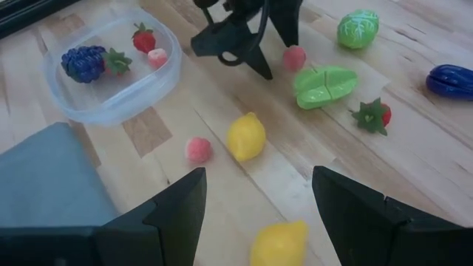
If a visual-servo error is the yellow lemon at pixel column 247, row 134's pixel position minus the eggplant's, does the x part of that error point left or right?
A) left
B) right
A
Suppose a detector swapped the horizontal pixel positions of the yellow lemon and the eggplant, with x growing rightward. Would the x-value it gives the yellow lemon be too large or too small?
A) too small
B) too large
B
